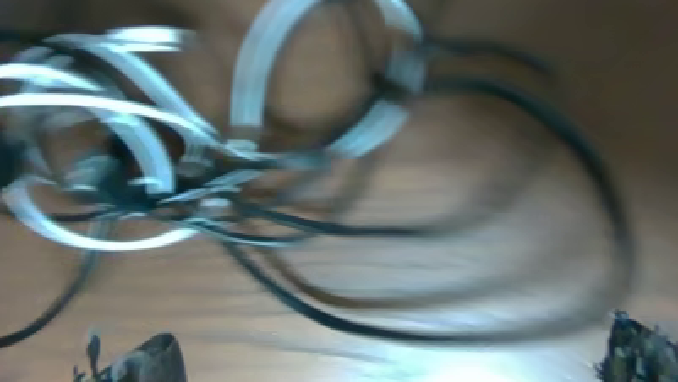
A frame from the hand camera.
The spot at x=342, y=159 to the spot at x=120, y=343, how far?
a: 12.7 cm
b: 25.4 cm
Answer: a: 12.7 cm
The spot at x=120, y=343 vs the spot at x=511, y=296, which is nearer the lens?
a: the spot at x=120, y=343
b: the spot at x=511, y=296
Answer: b: the spot at x=511, y=296
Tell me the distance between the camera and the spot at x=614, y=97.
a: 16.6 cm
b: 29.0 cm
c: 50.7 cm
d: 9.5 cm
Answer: a: 16.6 cm
